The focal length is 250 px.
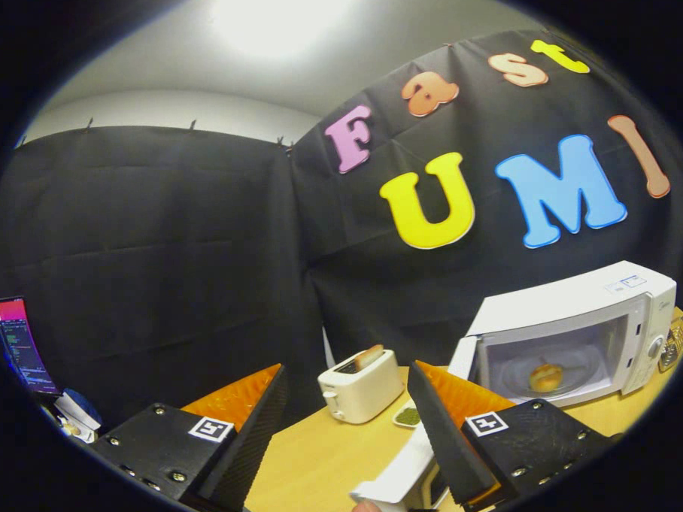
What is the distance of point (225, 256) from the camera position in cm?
84.3

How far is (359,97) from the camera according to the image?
0.914 m

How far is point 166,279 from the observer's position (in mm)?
675

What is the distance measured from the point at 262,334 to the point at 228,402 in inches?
32.41

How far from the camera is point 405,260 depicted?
79.2 centimetres

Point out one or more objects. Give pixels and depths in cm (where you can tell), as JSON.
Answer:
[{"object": "lit monitor", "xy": [19, 347]}, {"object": "wooden table", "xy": [318, 455]}, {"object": "cream toaster", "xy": [361, 394], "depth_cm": 45.9}, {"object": "round golden bun", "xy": [545, 378]}, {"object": "white microwave", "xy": [572, 319]}]

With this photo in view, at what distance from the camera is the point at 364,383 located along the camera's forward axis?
1.555 feet

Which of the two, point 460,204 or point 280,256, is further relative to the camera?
point 280,256

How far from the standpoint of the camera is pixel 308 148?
1139mm

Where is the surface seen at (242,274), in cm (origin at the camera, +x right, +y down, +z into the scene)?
(-36.9, 7.3, 86.7)

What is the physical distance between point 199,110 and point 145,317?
1835mm

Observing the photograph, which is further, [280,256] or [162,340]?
[280,256]

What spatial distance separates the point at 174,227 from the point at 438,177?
0.922 metres

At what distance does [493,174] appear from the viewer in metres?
0.571

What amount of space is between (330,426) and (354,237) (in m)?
0.736

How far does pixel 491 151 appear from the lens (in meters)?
0.562

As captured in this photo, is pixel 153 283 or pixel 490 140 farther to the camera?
pixel 153 283

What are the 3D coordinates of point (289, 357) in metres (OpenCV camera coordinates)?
(-0.206, 0.449, 0.866)
